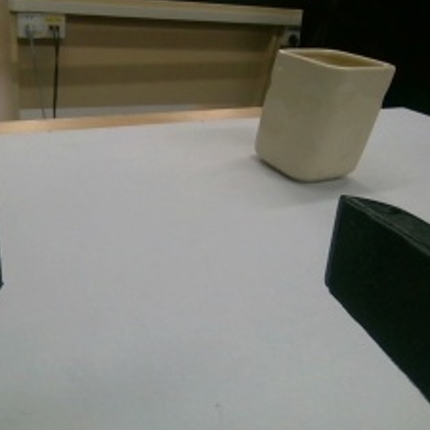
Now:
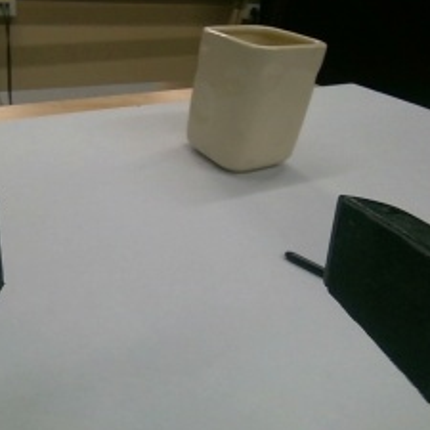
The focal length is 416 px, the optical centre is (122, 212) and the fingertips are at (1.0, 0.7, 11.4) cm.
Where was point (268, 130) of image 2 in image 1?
[337, 144]
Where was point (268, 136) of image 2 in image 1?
[337, 150]
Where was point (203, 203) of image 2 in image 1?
[265, 210]
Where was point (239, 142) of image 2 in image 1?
[309, 154]
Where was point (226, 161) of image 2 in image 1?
[295, 171]
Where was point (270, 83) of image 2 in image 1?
[343, 100]
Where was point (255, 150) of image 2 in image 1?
[324, 162]
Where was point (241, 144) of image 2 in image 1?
[311, 156]
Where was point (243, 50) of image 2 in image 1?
[319, 70]
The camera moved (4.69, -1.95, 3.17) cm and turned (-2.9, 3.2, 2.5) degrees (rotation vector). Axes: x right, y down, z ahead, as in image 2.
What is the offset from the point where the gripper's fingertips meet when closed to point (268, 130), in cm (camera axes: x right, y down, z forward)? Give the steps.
Same point in image 1: (337, 144)
Lens distortion: small
Without the rotation = (337, 144) rotated by (2.9, -3.2, -2.5) degrees = (307, 116)
Parallax in x = 307 − 268 = 39 px
Pixels from centre = 307 − 122 = 185 px
Depth = (focal length × move right − pixels from centre × move ahead) / parallax = (416 × 4.69 − 185 × 3.17) / 39 = (1951.04 − 586.45) / 39 = 1364.59 / 39 = 35.0 cm
Right of the camera = (x − centre x) × depth / focal length = (268 − 122) × 35.0 / 416 = 12.3 cm
Down from the camera = (y − centre y) × depth / focal length = (130 − 212) × 35.0 / 416 = -6.9 cm
From the fingertips = (right, down, depth) − fingertips = (12.3, -6.9, 35.0) − (1.0, 0.7, 11.4) = (11.3, -7.6, 23.6) cm
Between the fingers? no
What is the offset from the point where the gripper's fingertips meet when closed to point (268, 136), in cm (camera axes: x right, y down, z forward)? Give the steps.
Same point in image 1: (337, 150)
Lens distortion: small
Without the rotation = (337, 150) rotated by (2.9, -3.2, -2.5) degrees = (307, 122)
Parallax in x = 307 − 268 = 39 px
Pixels from centre = 307 − 122 = 185 px
Depth = (focal length × move right − pixels from centre × move ahead) / parallax = (416 × 4.69 − 185 × 3.17) / 39 = (1951.04 − 586.45) / 39 = 1364.59 / 39 = 35.0 cm
Right of the camera = (x − centre x) × depth / focal length = (268 − 122) × 35.0 / 416 = 12.3 cm
Down from the camera = (y − centre y) × depth / focal length = (136 − 212) × 35.0 / 416 = -6.4 cm
From the fingertips = (right, down, depth) − fingertips = (12.3, -6.4, 35.0) − (1.0, 0.7, 11.4) = (11.3, -7.1, 23.6) cm
Between the fingers? no
